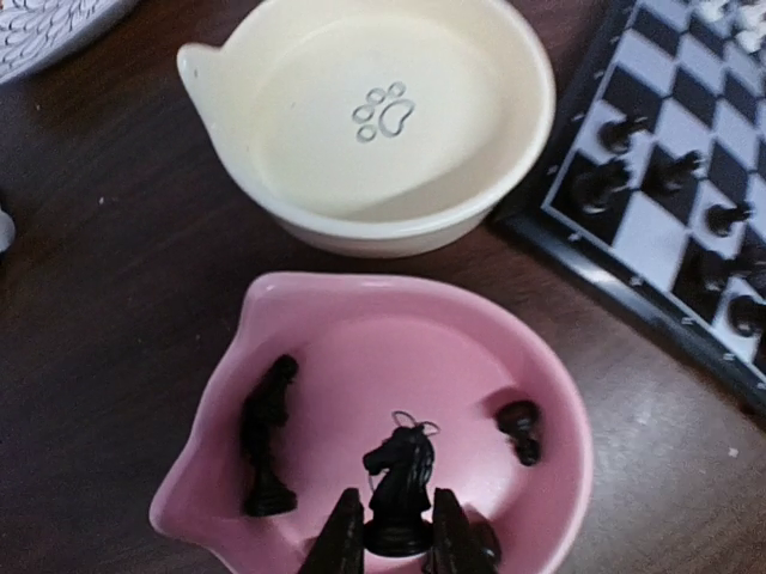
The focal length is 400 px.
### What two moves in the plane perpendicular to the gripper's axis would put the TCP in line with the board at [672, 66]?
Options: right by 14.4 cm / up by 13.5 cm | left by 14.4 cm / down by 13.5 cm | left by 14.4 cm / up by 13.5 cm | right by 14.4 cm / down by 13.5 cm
right by 14.4 cm / up by 13.5 cm

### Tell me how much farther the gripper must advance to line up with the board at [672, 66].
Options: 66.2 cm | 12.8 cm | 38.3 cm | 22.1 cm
12.8 cm

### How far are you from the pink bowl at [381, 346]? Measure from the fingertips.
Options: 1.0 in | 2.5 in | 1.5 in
2.5 in

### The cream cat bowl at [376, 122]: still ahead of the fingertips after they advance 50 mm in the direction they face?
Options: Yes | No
Yes

